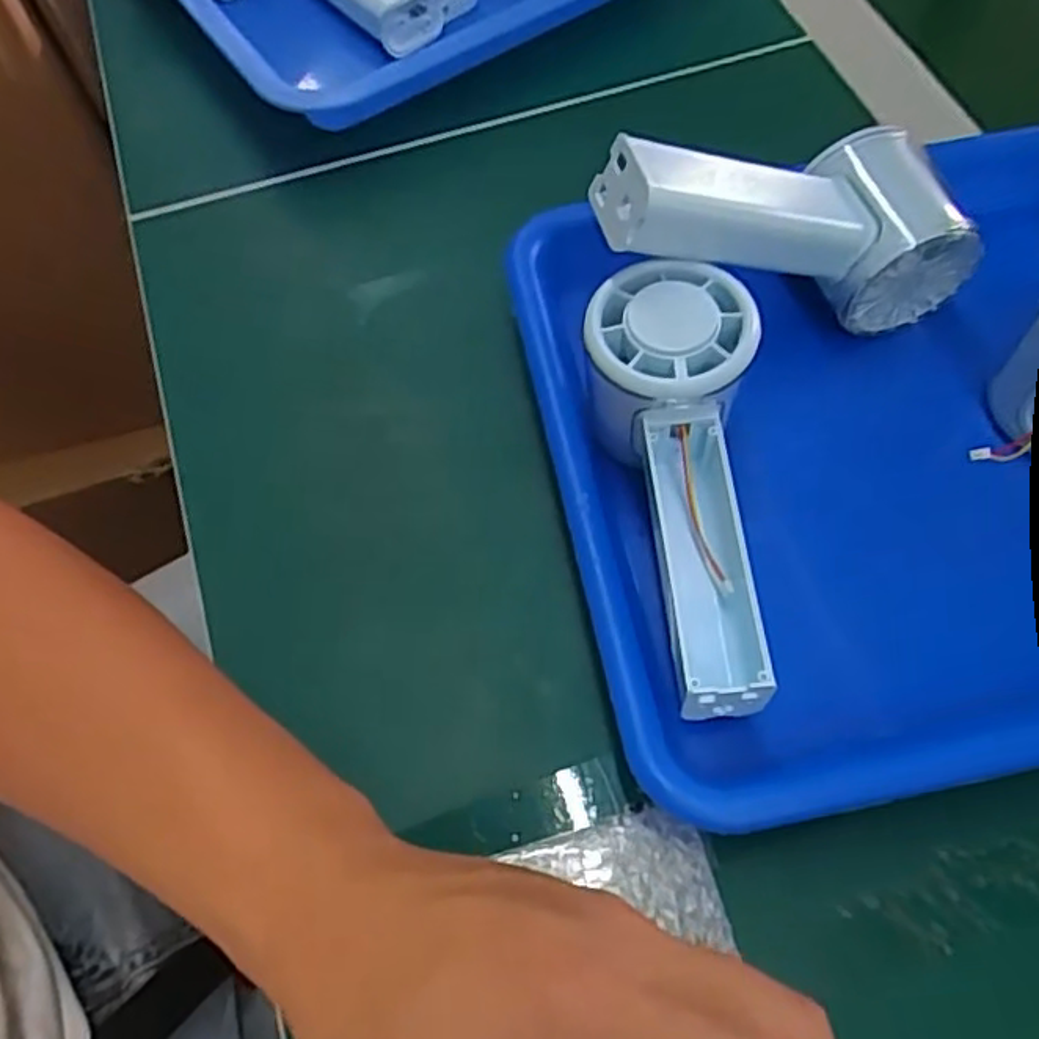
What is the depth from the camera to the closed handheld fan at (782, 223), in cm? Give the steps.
Opposite edges: (605, 238), (977, 230)
Actual size parallel to the image plane ≈ 13.6 cm
Size in the image = √((977 - 605)² + (238 - 230)²) = 372 px
Focal length ≈ 890 px
Depth = focal length × actual size / size in the image = 890 × 13.6 / 372 = 32.5 cm
